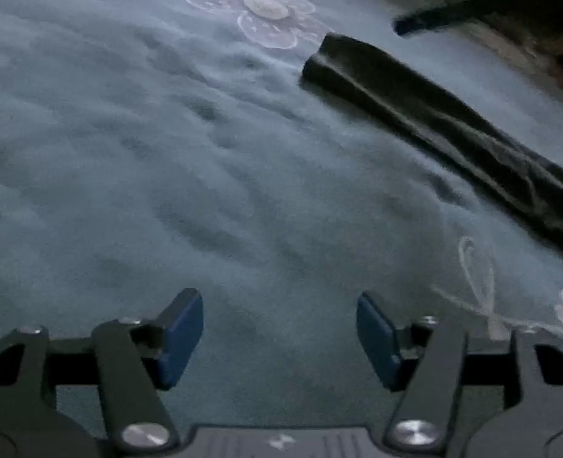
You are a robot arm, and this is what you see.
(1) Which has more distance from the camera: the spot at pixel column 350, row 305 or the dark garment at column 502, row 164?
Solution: The dark garment at column 502, row 164.
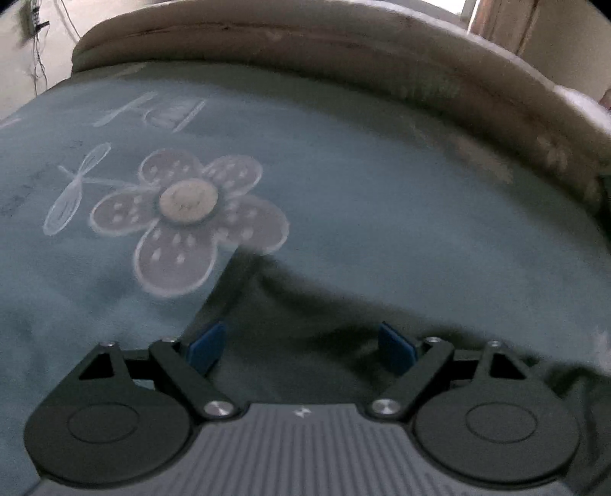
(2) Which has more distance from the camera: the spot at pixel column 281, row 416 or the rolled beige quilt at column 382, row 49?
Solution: The rolled beige quilt at column 382, row 49.
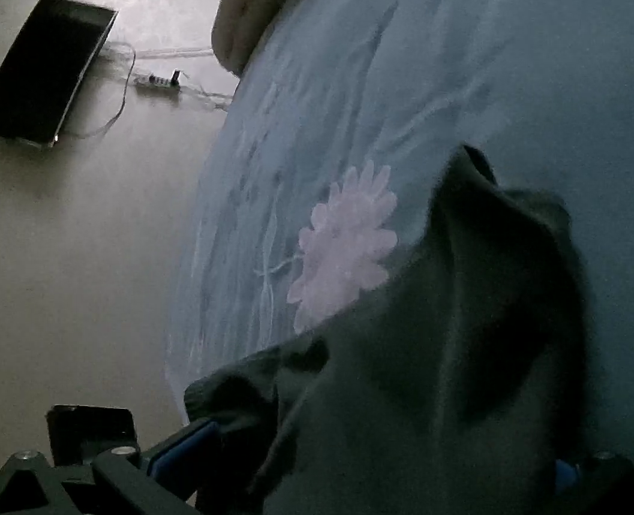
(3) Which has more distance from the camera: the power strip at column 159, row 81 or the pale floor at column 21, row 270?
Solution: The power strip.
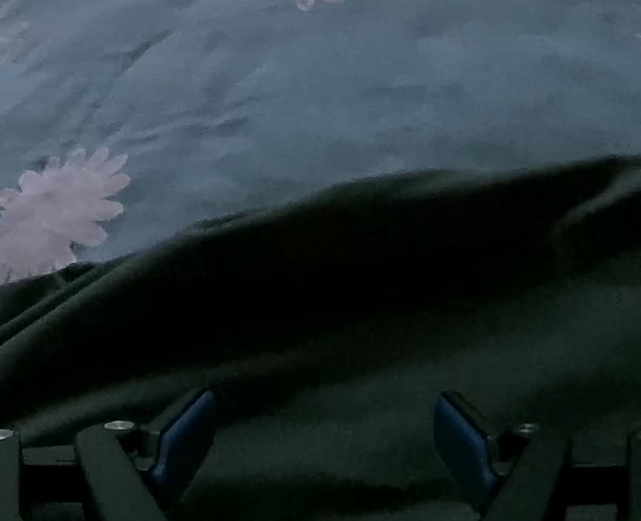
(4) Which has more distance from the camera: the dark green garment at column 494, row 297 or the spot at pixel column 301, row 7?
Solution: The spot at pixel column 301, row 7.
